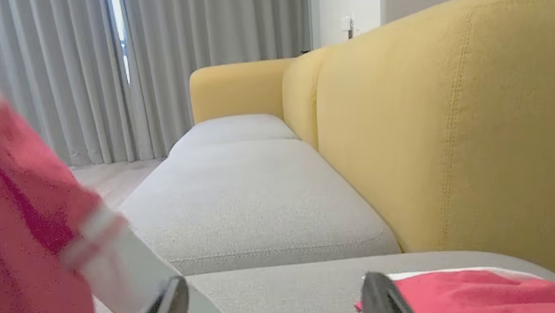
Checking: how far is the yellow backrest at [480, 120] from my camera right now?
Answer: 60.5 cm
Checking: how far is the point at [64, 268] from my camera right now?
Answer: 23.0 cm
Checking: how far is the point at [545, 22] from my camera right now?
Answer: 59.8 cm
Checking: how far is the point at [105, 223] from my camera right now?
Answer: 22.5 cm
